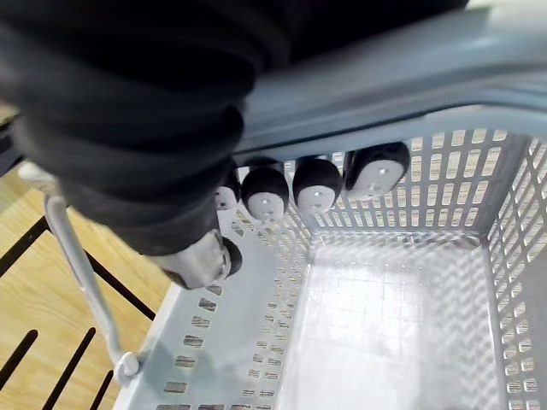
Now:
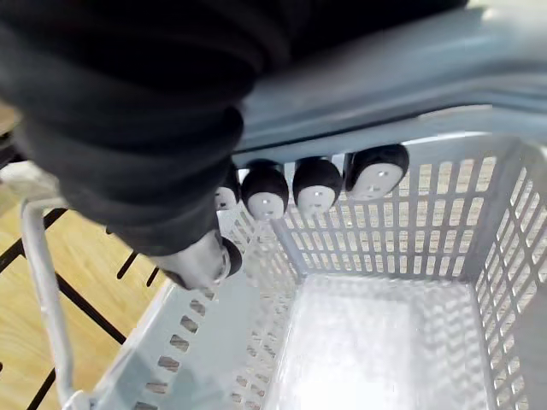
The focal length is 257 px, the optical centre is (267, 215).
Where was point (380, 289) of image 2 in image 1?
[391, 252]
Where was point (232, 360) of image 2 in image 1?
[247, 313]
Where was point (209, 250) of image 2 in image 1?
on the gripper
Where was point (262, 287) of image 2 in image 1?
[276, 249]
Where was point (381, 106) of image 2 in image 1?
on the gripper
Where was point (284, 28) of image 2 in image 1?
on the gripper
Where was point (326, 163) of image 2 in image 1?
on the gripper
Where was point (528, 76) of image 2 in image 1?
on the gripper
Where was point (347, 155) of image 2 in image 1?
on the gripper
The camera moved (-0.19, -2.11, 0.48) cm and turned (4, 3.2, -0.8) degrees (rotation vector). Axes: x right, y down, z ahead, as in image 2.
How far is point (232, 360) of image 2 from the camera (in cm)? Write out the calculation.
Same point in image 1: (247, 313)
Lens distortion: small
With the camera's turn undone = (247, 313) rotated by (-4, -3.2, 0.8) degrees = (230, 334)
Shift in y = 334 - 360 = -26 px
Pixels from centre = 334 - 215 = 119 px
Depth = (focal length * move down - pixels from centre * move ahead) / shift = (257 * (-2.11) - 119 * 0.48) / (-26) = (-542.27 - 57.12) / (-26) = -599.39 / (-26) = 23.1 cm
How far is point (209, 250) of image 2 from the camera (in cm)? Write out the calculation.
Same point in image 1: it moves with the camera, so can't triangulate
Estimated depth ≈ 8.7 cm
